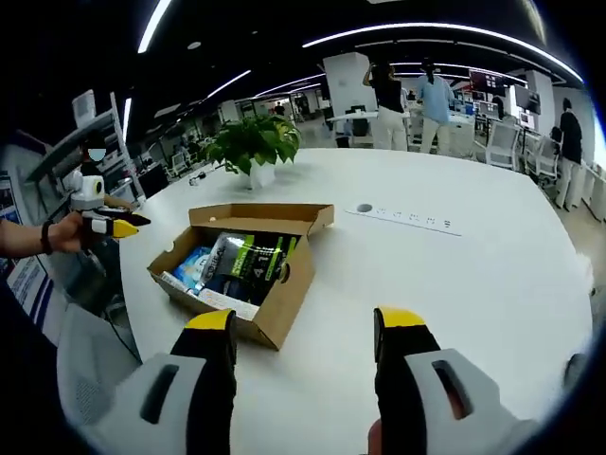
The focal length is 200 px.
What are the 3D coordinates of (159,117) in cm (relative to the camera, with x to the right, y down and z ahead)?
(-441.4, -327.8, 424.6)

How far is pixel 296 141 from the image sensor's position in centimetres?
75.7

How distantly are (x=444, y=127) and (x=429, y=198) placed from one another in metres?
2.278

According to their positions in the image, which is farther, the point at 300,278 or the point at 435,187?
the point at 435,187

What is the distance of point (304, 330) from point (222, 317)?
20.5 centimetres

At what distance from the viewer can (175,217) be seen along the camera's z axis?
74.4cm

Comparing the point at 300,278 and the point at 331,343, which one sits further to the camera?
the point at 300,278

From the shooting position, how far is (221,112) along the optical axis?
205.93 inches

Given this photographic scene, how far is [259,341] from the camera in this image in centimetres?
23.8

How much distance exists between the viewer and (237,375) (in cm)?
20.5

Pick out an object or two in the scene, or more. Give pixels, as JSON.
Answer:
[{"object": "chair", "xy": [80, 365]}]

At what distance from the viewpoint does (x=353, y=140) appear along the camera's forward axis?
13.356 feet

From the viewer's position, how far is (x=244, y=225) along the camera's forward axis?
0.403m

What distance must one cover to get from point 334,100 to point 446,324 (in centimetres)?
595.7

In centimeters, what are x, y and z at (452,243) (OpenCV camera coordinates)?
(29.7, 3.8, 31.7)

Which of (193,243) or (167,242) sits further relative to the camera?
(167,242)

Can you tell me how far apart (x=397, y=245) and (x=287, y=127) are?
575 mm

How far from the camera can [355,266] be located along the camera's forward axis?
1.110ft
